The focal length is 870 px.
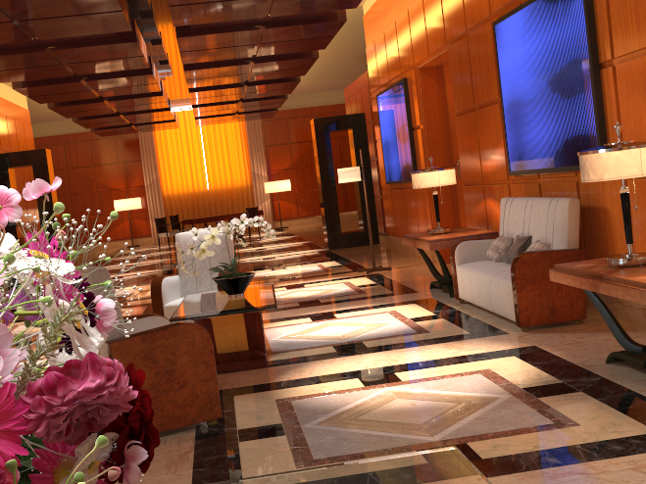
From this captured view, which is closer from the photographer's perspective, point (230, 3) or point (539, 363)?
point (539, 363)

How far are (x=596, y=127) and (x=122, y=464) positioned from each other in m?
6.01

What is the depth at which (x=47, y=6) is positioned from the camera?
830 centimetres

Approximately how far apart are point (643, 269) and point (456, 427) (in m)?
1.36

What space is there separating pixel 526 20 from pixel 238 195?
2064cm

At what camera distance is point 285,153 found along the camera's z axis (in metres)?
27.8

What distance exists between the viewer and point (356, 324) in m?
7.65

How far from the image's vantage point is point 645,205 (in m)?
5.89

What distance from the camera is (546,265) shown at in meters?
6.42

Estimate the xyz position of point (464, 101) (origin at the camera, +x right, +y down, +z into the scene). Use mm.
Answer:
(1552, -1549, 9580)

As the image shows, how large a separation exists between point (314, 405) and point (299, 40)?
798 centimetres

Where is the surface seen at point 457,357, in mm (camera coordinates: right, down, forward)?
(902, 774, 5877)

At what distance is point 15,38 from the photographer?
960cm

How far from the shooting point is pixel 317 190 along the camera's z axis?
2795cm

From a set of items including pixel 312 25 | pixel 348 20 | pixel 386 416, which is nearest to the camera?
pixel 386 416

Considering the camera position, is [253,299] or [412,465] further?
[253,299]

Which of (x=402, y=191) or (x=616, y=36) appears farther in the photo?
(x=402, y=191)

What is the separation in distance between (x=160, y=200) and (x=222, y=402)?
22.4 meters

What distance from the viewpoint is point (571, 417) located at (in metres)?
4.24

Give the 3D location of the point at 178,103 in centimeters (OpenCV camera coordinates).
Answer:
(-435, -418, 2603)

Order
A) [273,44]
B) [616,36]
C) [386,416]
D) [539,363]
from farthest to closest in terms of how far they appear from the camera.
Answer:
[273,44], [616,36], [539,363], [386,416]

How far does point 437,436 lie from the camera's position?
4183mm

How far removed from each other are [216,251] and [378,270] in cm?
410
